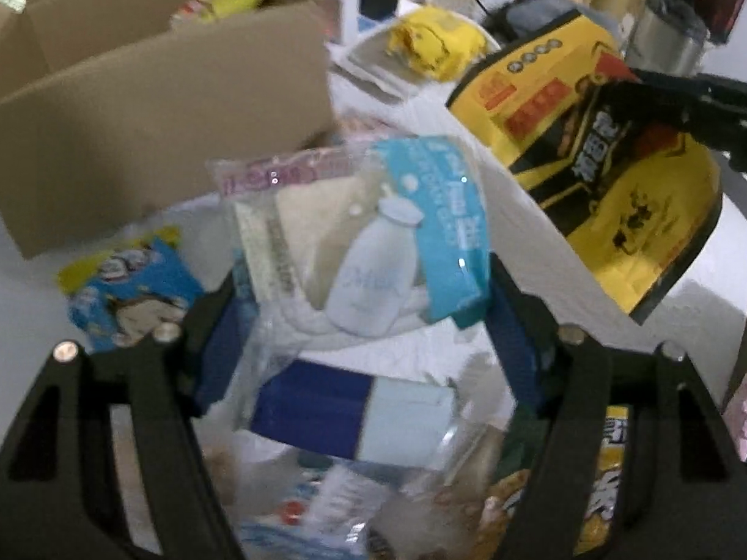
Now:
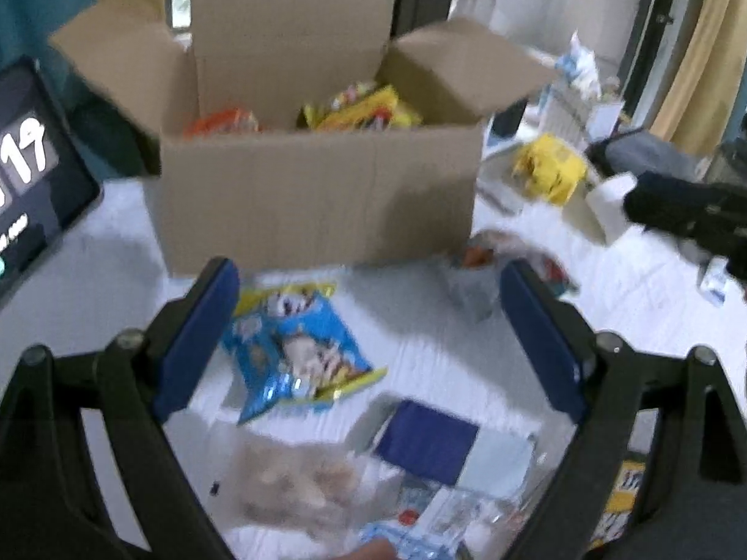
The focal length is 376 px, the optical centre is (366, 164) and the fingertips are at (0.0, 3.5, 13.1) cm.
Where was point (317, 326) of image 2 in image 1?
[161, 282]
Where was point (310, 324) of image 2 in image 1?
[153, 282]
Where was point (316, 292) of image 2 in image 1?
[158, 242]
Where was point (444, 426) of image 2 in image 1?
[325, 384]
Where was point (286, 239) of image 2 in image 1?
[125, 184]
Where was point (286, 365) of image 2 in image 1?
[123, 337]
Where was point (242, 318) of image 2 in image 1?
[79, 290]
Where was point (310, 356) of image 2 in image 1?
[152, 321]
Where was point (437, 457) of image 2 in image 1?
[327, 425]
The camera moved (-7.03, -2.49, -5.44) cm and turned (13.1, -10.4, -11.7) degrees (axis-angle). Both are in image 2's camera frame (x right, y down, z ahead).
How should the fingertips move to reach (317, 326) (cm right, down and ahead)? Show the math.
Match in image 1: (161, 282)
Lens distortion: too large to triangulate
Depth by eye ≈ 25.0 cm
Right of the camera ≈ -3.5 cm
Down from the camera ≈ 11.6 cm
Offset = (right, down, depth) - fingertips = (-3.5, 11.6, 25.0) - (0.0, 3.5, 13.1) = (-3.5, 8.1, 11.9) cm
Between the fingers? no
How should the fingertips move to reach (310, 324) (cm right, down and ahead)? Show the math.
Match in image 1: (153, 282)
Lens distortion: too large to triangulate
Depth by eye ≈ 24.9 cm
Right of the camera ≈ -3.9 cm
Down from the camera ≈ 11.5 cm
Offset = (right, down, depth) - fingertips = (-3.9, 11.5, 24.9) - (0.0, 3.5, 13.1) = (-3.9, 8.0, 11.8) cm
Between the fingers? no
